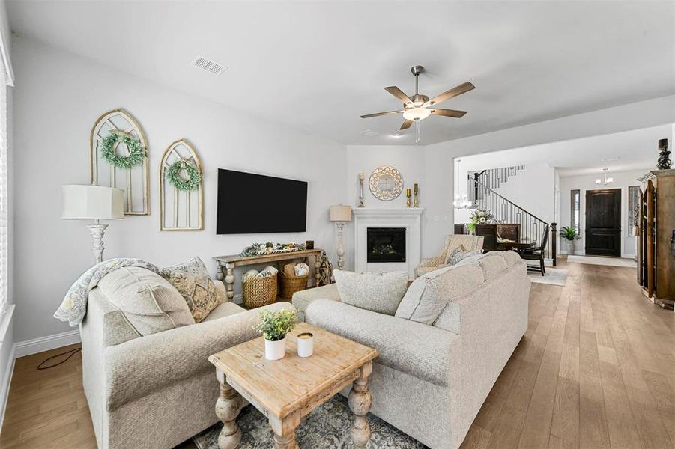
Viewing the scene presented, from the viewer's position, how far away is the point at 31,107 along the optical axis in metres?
2.44

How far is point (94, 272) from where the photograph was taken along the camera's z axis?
1757mm

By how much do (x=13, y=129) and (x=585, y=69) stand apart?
534 centimetres

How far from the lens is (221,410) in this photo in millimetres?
1279

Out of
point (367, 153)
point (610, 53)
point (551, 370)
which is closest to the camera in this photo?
point (551, 370)

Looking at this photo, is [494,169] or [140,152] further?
[494,169]

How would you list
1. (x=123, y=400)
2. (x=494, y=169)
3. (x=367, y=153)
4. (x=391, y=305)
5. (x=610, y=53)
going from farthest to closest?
(x=494, y=169), (x=367, y=153), (x=610, y=53), (x=391, y=305), (x=123, y=400)

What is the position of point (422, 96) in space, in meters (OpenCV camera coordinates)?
(0.82, -1.24, 2.72)

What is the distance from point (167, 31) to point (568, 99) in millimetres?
4484

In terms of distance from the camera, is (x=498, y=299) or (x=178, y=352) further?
(x=498, y=299)

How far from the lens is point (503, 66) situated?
110 inches

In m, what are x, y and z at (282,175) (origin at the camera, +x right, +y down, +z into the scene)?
(-0.88, -0.79, 4.51)

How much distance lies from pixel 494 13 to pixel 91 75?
3.64 m

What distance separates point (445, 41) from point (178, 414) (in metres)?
3.20

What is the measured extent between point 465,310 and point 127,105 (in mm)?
3668

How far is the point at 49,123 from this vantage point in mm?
2520

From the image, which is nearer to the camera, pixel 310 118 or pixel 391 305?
pixel 391 305

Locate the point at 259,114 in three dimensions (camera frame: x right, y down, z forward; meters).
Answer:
(-1.13, -1.59, 4.05)

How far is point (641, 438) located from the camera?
1.50 m

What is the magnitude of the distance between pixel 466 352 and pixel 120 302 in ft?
5.74

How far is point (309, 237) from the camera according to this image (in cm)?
496

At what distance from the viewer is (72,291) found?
1667 mm

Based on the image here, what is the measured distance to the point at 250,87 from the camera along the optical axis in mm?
3256
